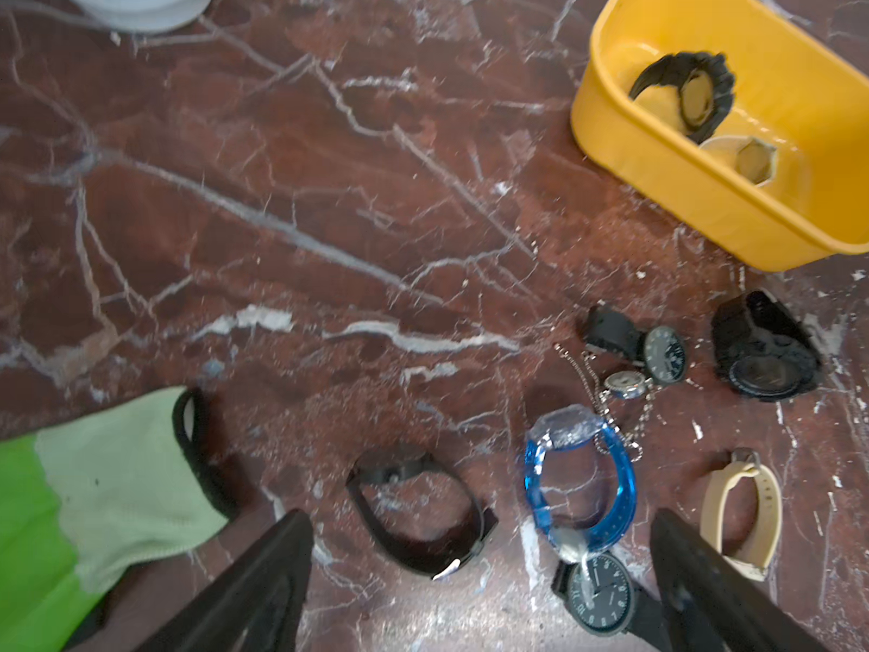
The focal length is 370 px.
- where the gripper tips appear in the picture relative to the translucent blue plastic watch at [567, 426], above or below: Below
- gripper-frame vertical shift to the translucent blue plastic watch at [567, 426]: Down: 5.4cm
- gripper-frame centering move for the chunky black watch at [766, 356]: Right: 18.4cm / down: 3.7cm
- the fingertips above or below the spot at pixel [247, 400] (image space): Below
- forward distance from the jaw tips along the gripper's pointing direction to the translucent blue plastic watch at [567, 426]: 9.7cm
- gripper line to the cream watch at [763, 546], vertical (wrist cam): Down: 14.1cm
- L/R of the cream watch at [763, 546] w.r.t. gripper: Right
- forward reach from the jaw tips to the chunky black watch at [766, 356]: 14.0cm
